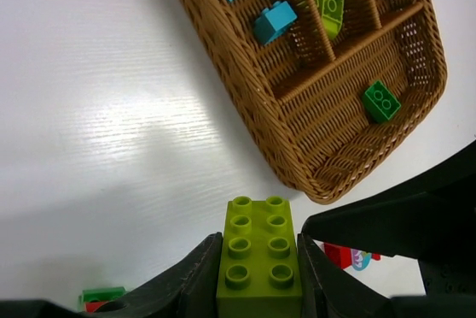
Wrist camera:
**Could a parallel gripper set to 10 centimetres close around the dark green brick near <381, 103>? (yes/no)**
Yes.

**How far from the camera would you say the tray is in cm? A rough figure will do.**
Maybe 32 centimetres.

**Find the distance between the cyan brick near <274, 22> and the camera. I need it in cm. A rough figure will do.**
That's 32 centimetres.

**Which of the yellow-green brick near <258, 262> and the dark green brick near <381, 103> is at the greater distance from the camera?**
The dark green brick.

